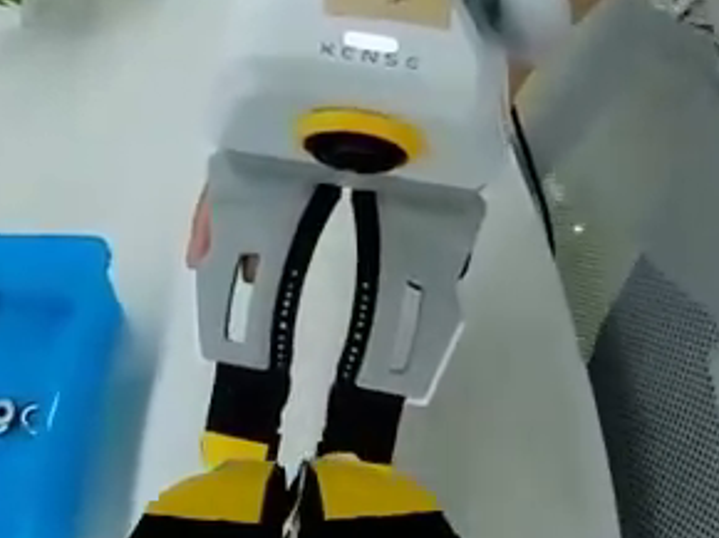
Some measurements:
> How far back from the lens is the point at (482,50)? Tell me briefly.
Looks like 10.1 cm.
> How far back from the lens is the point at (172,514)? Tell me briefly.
Looks like 8.1 cm.
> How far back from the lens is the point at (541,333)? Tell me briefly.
Looks like 29.8 cm.
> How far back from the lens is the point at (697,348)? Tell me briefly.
Looks like 26.1 cm.
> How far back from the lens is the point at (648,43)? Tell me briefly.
Looks like 31.4 cm.
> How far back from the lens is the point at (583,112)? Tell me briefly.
Looks like 37.3 cm.
